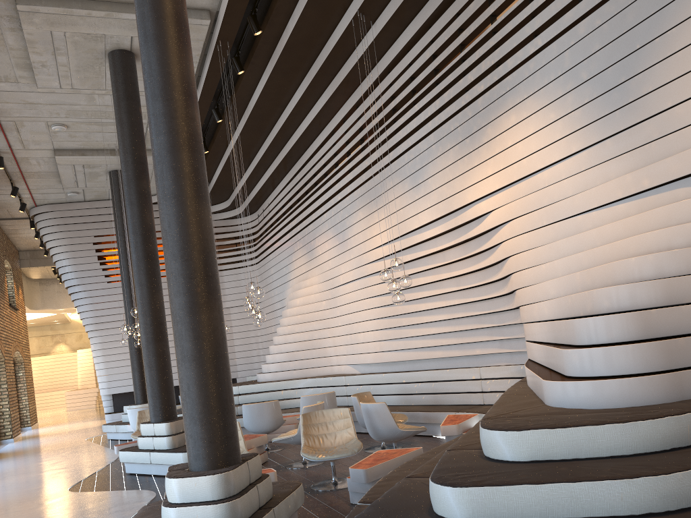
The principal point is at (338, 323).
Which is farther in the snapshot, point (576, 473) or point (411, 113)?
point (411, 113)

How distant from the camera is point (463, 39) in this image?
6.70 metres

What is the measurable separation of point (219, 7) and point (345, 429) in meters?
5.83

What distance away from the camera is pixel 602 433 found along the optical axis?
9.66 ft

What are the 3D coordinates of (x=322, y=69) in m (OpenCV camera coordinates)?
(-0.24, -3.81, 8.92)

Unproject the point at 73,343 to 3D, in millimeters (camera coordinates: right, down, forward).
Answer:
(-15490, 1189, 34816)

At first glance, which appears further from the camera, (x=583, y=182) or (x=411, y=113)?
(x=411, y=113)

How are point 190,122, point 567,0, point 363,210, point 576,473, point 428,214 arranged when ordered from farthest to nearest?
1. point 363,210
2. point 428,214
3. point 567,0
4. point 190,122
5. point 576,473

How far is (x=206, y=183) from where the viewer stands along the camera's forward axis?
4368 millimetres

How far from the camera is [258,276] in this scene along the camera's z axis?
16.2m

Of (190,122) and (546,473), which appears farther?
(190,122)

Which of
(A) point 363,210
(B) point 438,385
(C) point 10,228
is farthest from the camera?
(C) point 10,228

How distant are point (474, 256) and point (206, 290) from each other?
4111 mm

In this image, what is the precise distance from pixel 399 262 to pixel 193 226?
3658mm

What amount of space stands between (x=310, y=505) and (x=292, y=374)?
617 cm

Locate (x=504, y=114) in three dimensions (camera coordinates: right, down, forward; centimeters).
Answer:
(170, -214, 608)

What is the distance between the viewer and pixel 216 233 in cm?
1689

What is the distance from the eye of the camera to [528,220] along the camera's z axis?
592 cm

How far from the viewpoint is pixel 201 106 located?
10.5m

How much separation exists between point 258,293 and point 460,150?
329 centimetres

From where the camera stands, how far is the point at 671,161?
14.2ft

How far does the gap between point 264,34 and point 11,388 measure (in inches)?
494

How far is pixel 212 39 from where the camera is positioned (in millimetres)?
8601
